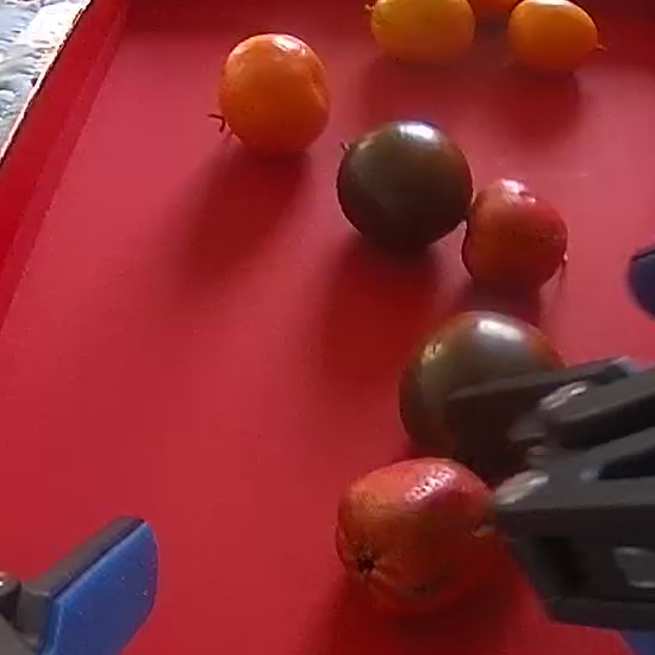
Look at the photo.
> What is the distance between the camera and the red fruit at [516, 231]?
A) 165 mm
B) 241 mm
B) 241 mm
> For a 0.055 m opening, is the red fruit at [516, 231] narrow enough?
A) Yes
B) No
A) Yes
